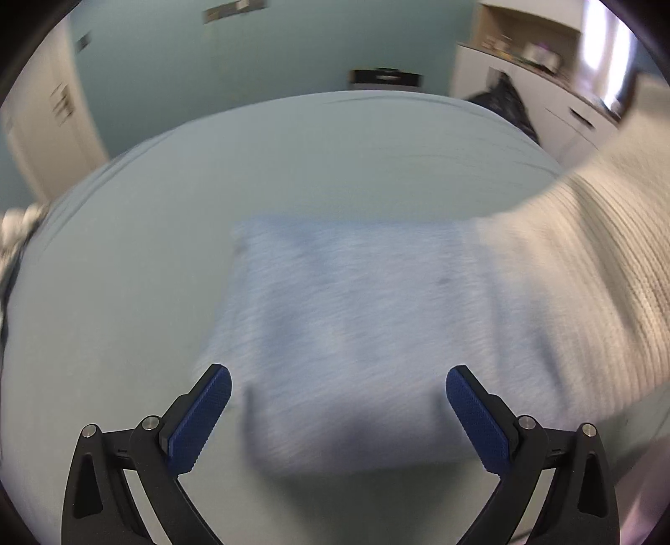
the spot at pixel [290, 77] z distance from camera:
1.089m.
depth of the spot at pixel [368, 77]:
1.109m.
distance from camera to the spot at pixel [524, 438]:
0.053m.
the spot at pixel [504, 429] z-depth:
0.059m.
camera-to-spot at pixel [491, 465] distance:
0.058m.
